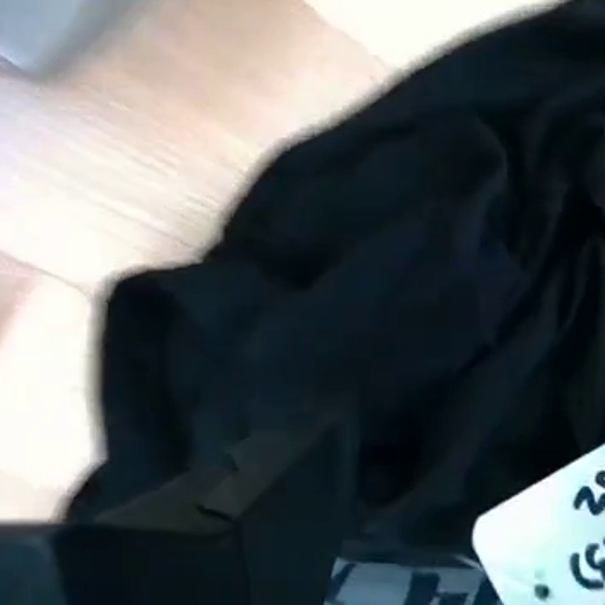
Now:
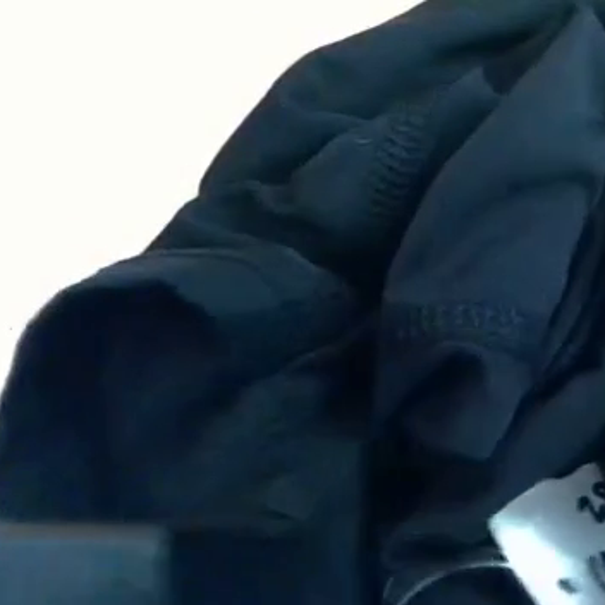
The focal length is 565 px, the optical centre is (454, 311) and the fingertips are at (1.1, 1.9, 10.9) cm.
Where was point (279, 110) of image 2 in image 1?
[268, 183]
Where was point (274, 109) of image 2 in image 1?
[266, 182]
